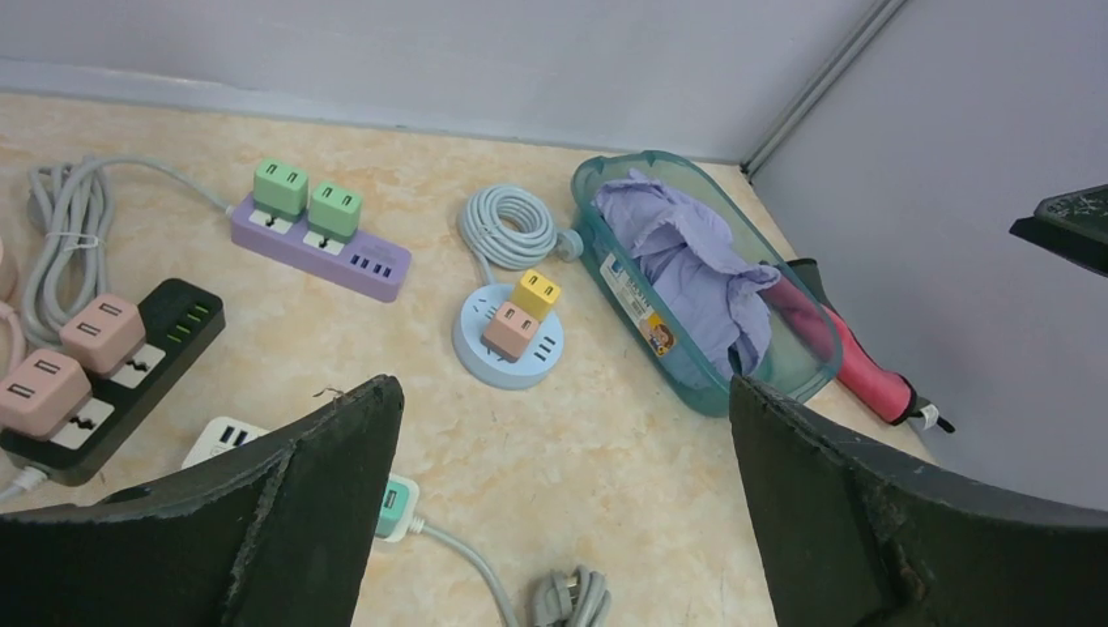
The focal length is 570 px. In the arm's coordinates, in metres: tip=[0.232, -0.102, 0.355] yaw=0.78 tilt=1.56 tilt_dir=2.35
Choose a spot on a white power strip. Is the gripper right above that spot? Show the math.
White power strip: pixel (229, 431)
Spot straight below the gripper: (375, 626)
Offset right in the picture ≈ -0.130 m
Offset up in the picture ≈ 0.109 m
Picture right, in the arm's axes = (cos(yaw), sin(yaw)) = (cos(0.78), sin(0.78)) = (0.711, 0.703)
Picture up, in the arm's axes = (-sin(yaw), cos(yaw)) = (-0.703, 0.711)
Move = offset right × picture right + offset up × picture up = -0.130 × (0.711, 0.703) + 0.109 × (-0.703, 0.711) = (-0.169, -0.014) m
Goal = tip + move = (0.232, -0.102) + (-0.169, -0.014) = (0.063, -0.116) m
Distance to move = √((-0.169)² + (-0.014)²) = 0.170 m
Lined up (within 0.02 m)? 0.170 ≥ 0.02, so no
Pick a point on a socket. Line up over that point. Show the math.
Socket: pixel (363, 264)
Spot straight below the gripper: (375, 626)
Offset right in the picture ≈ -0.077 m
Offset up in the picture ≈ 0.294 m
Picture right, in the arm's axes = (cos(yaw), sin(yaw)) = (cos(0.78), sin(0.78)) = (0.711, 0.703)
Picture up, in the arm's axes = (-sin(yaw), cos(yaw)) = (-0.703, 0.711)
Move = offset right × picture right + offset up × picture up = -0.077 × (0.711, 0.703) + 0.294 × (-0.703, 0.711) = (-0.261, 0.155) m
Goal = tip + move = (0.232, -0.102) + (-0.261, 0.155) = (-0.029, 0.053) m
Distance to move = √((-0.261)² + 0.155²) = 0.304 m
Already lined up (within 0.02 m)? 0.304 ≥ 0.02, so no
